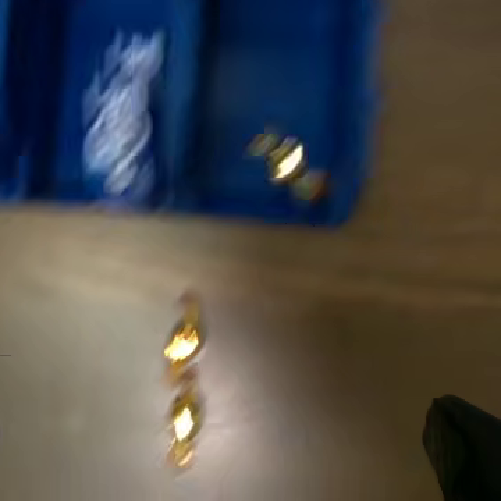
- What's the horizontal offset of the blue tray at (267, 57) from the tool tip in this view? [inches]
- About 1.2 inches right.
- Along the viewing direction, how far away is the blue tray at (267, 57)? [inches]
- About 12.4 inches from the camera.
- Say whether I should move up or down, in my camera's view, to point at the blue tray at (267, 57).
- Should be up.
